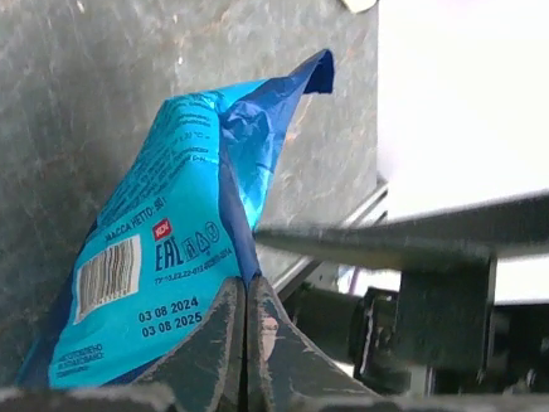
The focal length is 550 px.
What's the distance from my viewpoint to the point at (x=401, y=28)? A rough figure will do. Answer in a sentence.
The point at (x=401, y=28) has a depth from the camera of 67 cm.

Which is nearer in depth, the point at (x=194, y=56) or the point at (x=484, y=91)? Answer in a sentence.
Comparing the point at (x=194, y=56) and the point at (x=484, y=91), the smaller distance from the camera belongs to the point at (x=194, y=56).

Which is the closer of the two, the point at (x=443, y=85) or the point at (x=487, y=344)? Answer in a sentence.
Of the point at (x=487, y=344) and the point at (x=443, y=85), the one nearer the lens is the point at (x=487, y=344).

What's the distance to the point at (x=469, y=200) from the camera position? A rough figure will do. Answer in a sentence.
In camera coordinates, the point at (x=469, y=200) has a depth of 71 cm.

